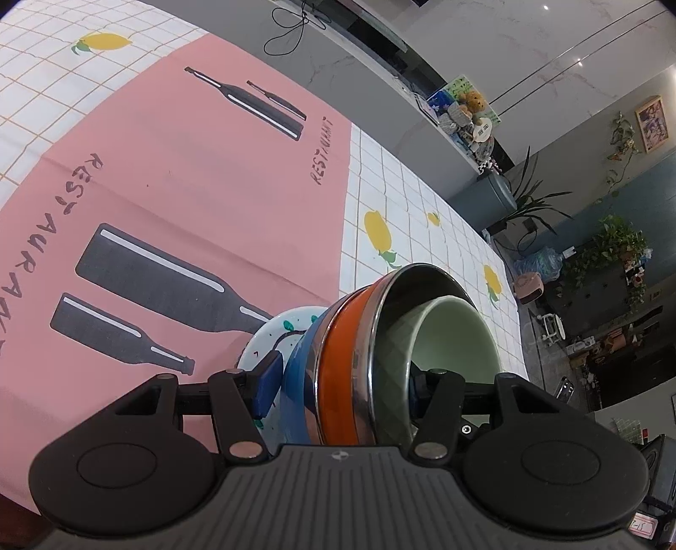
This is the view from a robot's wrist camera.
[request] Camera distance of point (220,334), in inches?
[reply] 8.0 in
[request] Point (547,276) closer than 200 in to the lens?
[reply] yes
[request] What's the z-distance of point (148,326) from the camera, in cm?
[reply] 17.1 cm
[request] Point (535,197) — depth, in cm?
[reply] 174.5 cm
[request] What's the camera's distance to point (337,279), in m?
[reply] 0.302 m
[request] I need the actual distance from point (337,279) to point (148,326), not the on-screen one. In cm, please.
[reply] 17.9 cm
